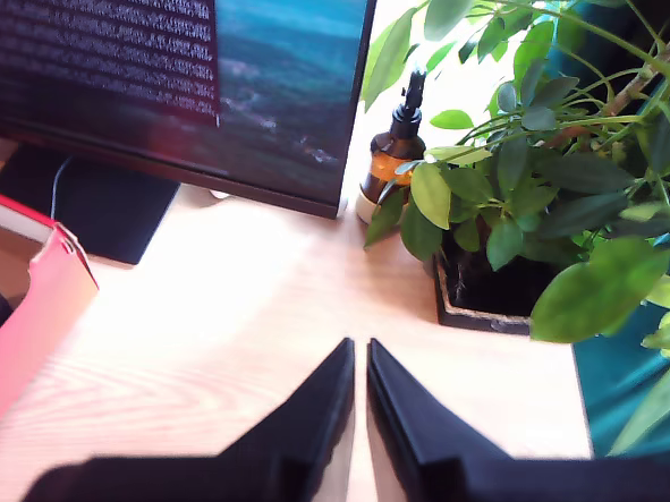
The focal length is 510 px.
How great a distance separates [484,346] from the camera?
524mm

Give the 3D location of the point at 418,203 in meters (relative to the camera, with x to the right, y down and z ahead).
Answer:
(0.069, -0.039, 0.419)

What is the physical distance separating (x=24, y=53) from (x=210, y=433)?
0.331 m

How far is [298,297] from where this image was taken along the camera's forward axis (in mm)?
532

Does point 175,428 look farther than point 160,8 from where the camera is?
Yes

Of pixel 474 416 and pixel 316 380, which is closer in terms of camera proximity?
pixel 316 380

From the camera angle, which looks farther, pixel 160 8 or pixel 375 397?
pixel 160 8

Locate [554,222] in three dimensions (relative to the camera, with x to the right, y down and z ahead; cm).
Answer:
(15.9, -2.1, 36.8)

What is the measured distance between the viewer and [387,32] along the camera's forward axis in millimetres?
379

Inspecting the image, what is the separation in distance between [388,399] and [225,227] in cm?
49.5

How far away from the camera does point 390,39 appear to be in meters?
0.373

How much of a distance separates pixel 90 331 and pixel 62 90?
0.217 m

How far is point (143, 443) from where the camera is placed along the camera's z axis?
17.26 inches

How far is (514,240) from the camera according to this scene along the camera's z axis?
0.385 meters

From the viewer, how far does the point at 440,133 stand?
52.4cm

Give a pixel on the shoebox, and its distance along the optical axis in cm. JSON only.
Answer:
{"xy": [33, 298], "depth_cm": 40.8}

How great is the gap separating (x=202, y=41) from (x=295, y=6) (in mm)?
72

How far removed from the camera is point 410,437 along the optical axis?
0.274 feet
